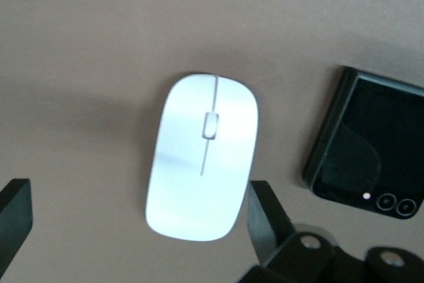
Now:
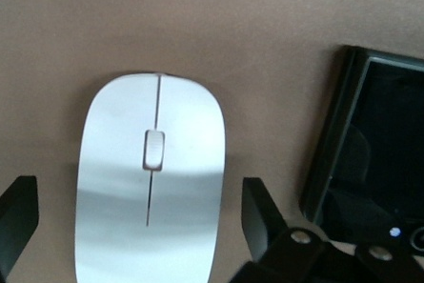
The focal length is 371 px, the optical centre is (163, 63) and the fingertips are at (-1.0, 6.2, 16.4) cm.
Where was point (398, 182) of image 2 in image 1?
[371, 162]
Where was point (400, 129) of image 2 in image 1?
[375, 126]
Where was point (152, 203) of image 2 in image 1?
[205, 162]
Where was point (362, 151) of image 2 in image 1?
[348, 140]
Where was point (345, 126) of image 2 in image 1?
[338, 121]
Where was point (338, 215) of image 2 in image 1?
[328, 181]
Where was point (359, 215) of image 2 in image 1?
[342, 183]
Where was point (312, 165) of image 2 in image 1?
[313, 147]
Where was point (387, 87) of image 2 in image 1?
[368, 96]
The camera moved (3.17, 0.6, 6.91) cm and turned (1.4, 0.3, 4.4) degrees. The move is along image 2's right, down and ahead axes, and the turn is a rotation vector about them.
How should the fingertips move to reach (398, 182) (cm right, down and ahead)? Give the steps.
Match in image 1: (371, 162)
Lens distortion: small
Without the rotation = (371, 162) rotated by (-1.4, -0.3, -4.4) degrees = (377, 155)
Shift in y = 155 − 182 = -27 px
Pixels from centre = 155 − 63 = 92 px
Depth = (focal length × move down − pixels from centre × move ahead) ÷ shift = (371 × 0.6 − 92 × 6.91) ÷ (-27) = (222.6 − 635.72) ÷ (-27) = -413.12 ÷ (-27) = 15.3 cm
Right of the camera ≈ 9.9 cm
Down from the camera ≈ 5.0 cm
From the fingertips = (right, down, depth) − fingertips = (9.9, 5.0, 15.3) − (-1.0, 6.2, 16.4) = (10.9, -1.2, -1.1) cm
If I closed now, would that point be between the fingertips? no
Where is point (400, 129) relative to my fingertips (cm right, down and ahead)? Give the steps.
Match in image 1: (375, 126)
Lens distortion: small
Without the rotation = (375, 126) rotated by (-1.4, -0.3, -4.4) degrees = (378, 119)
Shift in x = 378 − 400 = -22 px
Pixels from centre = 378 − 163 = 215 px
Depth = (focal length × move right − pixels from centre × move ahead) ÷ shift = (371 × 3.17 − 215 × 6.91) ÷ (-22) = (1176.07 − 1485.65) ÷ (-22) = -309.58 ÷ (-22) = 14.1 cm
Right of the camera = (x − centre x) × depth ÷ focal length = (400 − 163) × 14.1 ÷ 371 = 9.0 cm
Down from the camera = (y − centre y) × depth ÷ focal length = (129 − 63) × 14.1 ÷ 371 = 2.5 cm
From the fingertips = (right, down, depth) − fingertips = (9.0, 2.5, 14.1) − (-1.0, 6.2, 16.4) = (10.0, -3.7, -2.3) cm
If I closed now, would that point be between the fingertips? no
